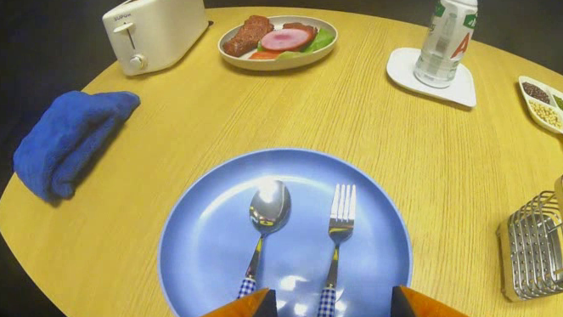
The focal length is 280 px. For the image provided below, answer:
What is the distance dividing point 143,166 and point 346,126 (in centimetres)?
24.8

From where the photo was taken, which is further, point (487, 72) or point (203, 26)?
point (203, 26)

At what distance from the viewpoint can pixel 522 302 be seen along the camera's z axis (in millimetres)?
145

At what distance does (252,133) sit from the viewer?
322 millimetres

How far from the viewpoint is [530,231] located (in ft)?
0.546

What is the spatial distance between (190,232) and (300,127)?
178mm

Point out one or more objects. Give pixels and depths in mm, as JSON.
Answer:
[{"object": "blue plate", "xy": [198, 248], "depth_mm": 223}]

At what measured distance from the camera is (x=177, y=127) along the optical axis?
35.1 cm

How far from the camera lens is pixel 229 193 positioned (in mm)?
257

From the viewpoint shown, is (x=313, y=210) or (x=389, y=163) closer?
(x=313, y=210)

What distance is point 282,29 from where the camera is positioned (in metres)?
0.447

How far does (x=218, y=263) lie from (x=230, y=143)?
6.18 inches

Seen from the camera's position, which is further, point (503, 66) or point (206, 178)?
point (503, 66)

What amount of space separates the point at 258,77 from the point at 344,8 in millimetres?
366

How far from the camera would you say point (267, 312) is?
128 mm

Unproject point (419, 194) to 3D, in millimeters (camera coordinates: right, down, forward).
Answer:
(132, 38, 241)

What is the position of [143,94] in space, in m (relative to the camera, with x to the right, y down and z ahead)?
(-0.242, -0.128, 0.430)

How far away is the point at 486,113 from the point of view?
0.310 m
